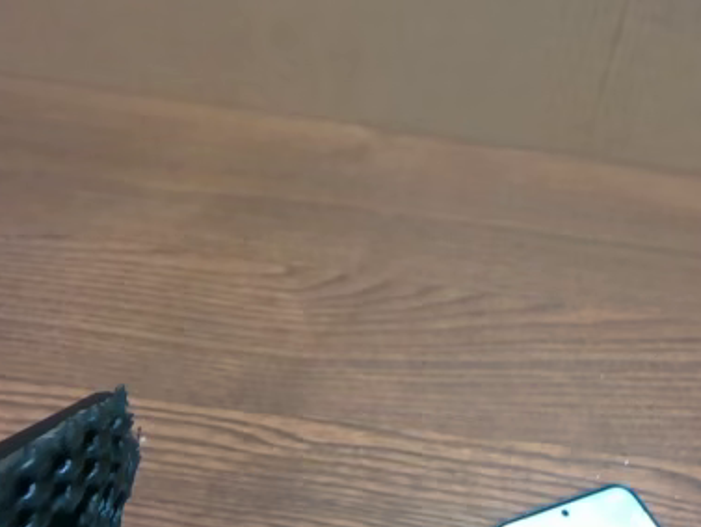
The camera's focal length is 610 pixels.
Would you need to slide right to line up with the phone? Reply YES or NO.
YES.
I need the approach-axis distance from the fingertips to the phone.
~10.6 centimeters.
